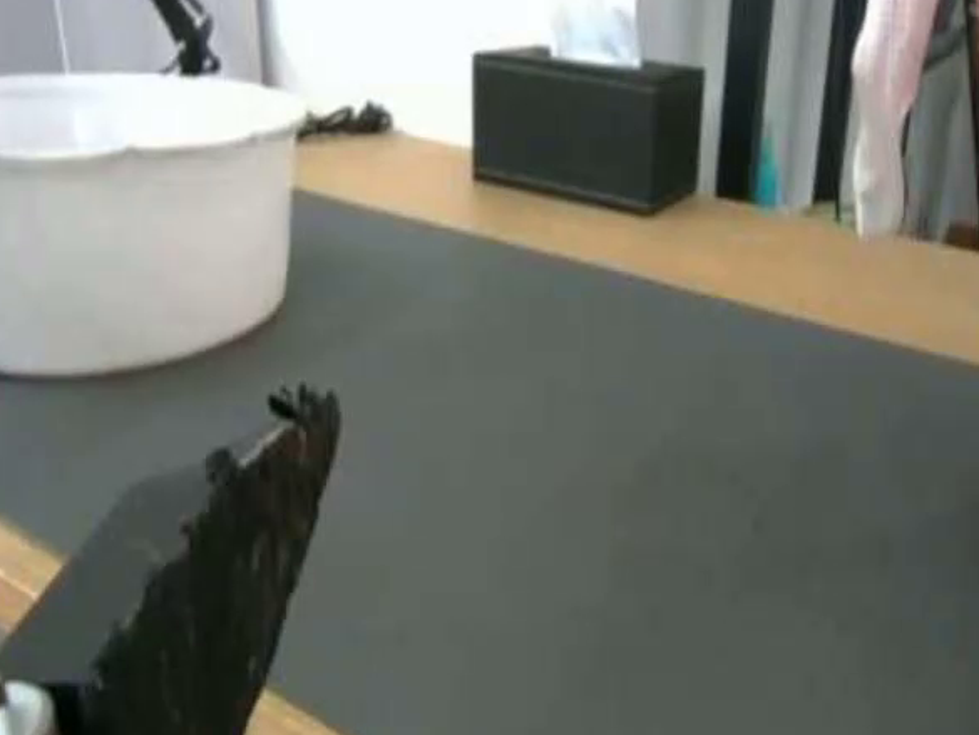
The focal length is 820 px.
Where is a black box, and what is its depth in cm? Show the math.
Location: (588, 131)
Endpoints: (473, 115), (699, 144)
Size in pixels = √((699 - 473)² + (144 - 115)²) = 228 px
Physical size ≈ 22.5 cm
Distance = focal length · physical size / size in pixels = 820 · 22.5 / 228 = 80.9 cm
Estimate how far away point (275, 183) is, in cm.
45.9
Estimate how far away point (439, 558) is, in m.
0.333
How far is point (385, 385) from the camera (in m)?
0.455
